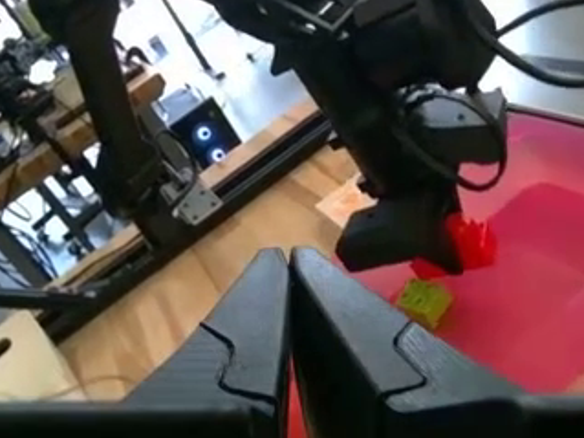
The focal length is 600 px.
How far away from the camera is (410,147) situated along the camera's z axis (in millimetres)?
417

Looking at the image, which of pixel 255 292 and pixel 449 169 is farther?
pixel 449 169

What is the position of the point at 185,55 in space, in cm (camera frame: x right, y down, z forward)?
(-68.3, -104.5, 372.1)

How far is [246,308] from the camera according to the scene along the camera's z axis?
81mm

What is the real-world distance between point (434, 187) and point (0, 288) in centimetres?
55.8

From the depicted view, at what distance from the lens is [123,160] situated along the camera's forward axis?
687mm

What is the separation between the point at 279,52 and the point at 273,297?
0.355 m

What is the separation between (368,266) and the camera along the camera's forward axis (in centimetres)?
41.6

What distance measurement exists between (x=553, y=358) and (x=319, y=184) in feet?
1.280

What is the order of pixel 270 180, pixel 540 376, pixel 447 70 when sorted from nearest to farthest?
1. pixel 447 70
2. pixel 540 376
3. pixel 270 180

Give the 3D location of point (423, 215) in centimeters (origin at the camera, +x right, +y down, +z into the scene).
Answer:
(8.8, -0.3, 41.4)

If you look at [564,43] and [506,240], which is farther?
[564,43]

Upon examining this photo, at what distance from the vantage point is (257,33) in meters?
0.398

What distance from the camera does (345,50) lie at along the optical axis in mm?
389

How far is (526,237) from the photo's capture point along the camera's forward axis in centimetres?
51.9

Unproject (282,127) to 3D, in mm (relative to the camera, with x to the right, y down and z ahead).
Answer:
(-16, -143, 922)

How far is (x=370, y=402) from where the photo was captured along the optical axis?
0.068 m

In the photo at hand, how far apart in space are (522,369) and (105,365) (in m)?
0.453

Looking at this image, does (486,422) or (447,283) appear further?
(447,283)

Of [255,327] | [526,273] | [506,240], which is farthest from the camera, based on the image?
[506,240]

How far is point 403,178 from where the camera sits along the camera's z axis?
1.429 feet

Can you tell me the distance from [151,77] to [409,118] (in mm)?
1484

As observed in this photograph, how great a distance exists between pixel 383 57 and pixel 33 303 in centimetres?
56.7
